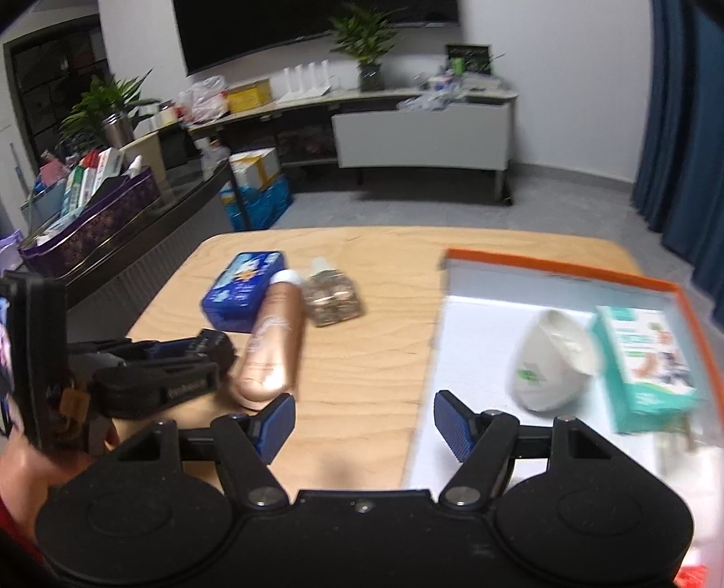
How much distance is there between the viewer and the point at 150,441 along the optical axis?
0.234 ft

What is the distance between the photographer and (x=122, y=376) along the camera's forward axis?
14.5 cm

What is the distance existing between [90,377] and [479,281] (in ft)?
0.929

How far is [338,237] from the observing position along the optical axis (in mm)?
385

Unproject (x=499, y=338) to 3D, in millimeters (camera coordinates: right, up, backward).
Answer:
(103, -16, -243)

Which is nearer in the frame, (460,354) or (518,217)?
(460,354)

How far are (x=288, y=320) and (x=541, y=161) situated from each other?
5.125ft

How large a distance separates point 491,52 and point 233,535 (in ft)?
5.238

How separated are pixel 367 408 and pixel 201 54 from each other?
1.893 metres

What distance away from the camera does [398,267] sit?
0.328m

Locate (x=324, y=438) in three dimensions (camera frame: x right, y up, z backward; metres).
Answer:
(-0.026, -0.079, -0.208)

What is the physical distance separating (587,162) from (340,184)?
3.929 feet

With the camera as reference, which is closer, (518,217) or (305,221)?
(518,217)

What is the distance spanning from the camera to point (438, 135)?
979 millimetres

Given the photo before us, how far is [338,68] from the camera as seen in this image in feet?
3.921

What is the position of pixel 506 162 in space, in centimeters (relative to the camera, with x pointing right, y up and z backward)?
(47.7, 52.7, -97.8)

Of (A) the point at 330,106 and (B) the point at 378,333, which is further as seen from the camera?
(A) the point at 330,106

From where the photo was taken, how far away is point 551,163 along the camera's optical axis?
4.247 ft

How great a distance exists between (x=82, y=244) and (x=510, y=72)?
5.100 ft

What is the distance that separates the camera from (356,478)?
18.5 centimetres

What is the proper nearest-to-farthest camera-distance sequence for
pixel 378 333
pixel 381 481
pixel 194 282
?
pixel 381 481
pixel 378 333
pixel 194 282

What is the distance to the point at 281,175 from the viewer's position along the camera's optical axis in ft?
4.154

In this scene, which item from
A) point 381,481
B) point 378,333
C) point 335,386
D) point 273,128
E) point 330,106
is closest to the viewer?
point 381,481
